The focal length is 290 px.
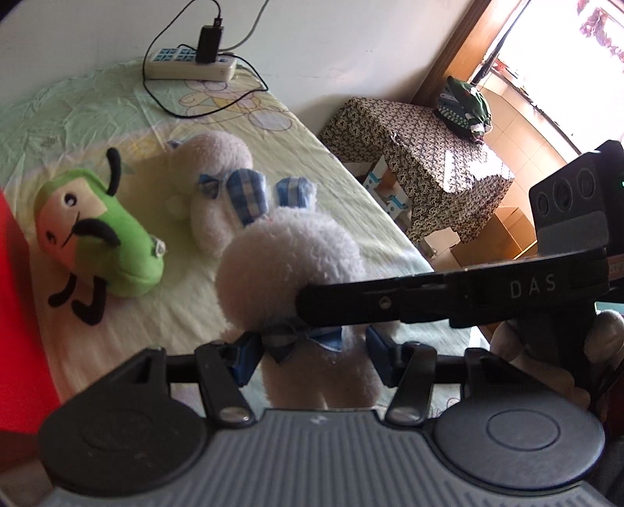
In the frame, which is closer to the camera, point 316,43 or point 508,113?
point 316,43

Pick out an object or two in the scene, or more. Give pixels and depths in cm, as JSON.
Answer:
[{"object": "green plush", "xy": [98, 234], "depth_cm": 13.8}, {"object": "patterned-cloth table", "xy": [421, 156], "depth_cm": 78.6}, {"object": "power strip", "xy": [189, 68], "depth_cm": 37.9}]

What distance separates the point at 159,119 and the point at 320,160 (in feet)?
0.78

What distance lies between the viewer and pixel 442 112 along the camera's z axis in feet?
3.50

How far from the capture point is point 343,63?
0.77 metres

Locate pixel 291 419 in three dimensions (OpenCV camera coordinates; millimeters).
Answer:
(-7, 38, 60)

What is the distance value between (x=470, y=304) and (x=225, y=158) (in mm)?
224

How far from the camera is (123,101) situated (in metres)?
0.32

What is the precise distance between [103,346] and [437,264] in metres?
1.59

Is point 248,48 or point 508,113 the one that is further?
point 508,113

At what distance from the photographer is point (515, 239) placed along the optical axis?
1.53 meters

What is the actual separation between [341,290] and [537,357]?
0.12 m

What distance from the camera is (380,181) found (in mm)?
1065

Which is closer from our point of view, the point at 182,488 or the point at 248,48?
the point at 182,488

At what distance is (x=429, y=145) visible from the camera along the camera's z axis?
0.86 m

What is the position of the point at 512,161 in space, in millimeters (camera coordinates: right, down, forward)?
(1516, -768, 1842)

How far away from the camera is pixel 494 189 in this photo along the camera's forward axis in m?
1.05

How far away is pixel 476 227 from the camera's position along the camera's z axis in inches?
54.31
